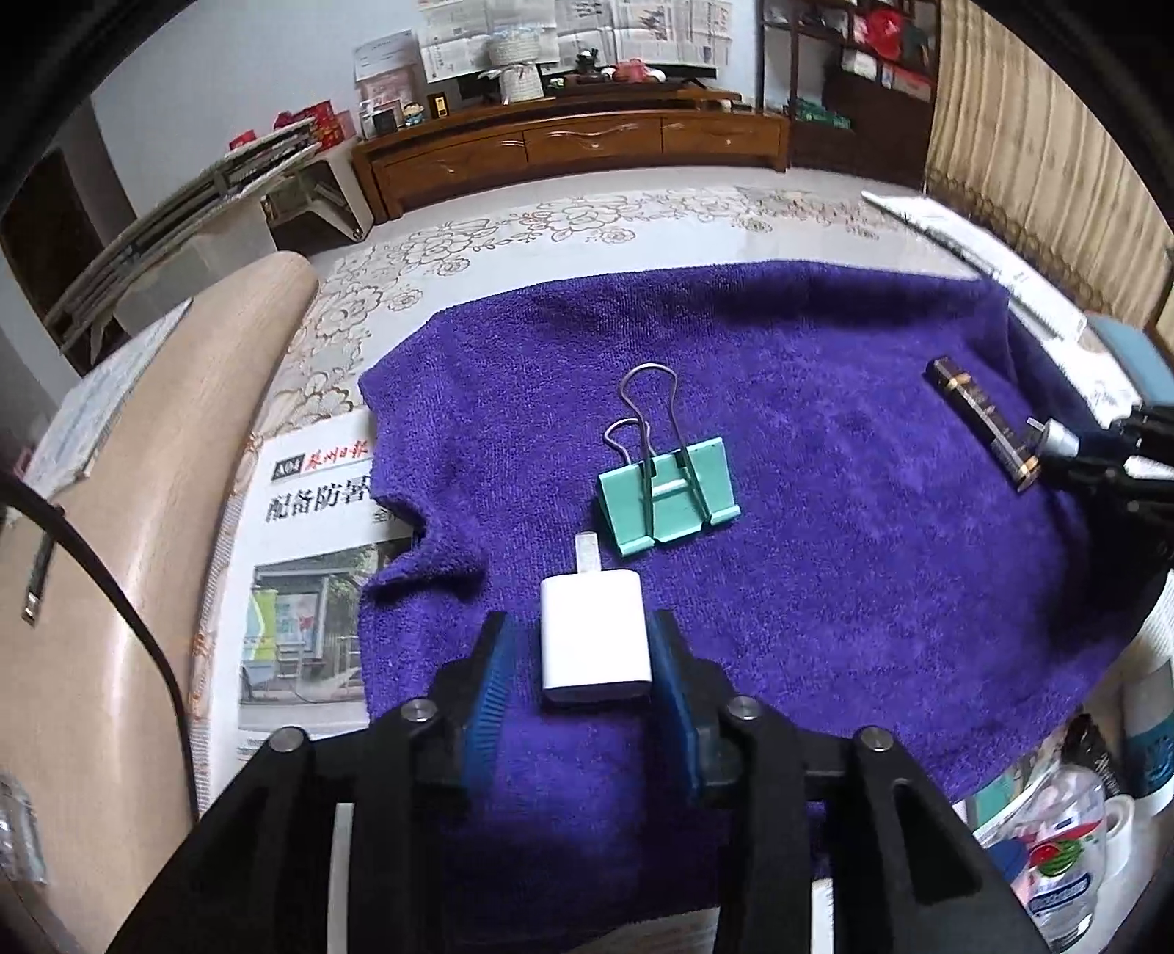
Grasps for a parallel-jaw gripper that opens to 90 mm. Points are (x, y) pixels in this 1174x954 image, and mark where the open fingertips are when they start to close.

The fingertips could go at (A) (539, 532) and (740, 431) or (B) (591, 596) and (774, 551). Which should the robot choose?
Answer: A

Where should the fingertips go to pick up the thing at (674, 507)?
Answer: [[583, 467], [760, 484]]

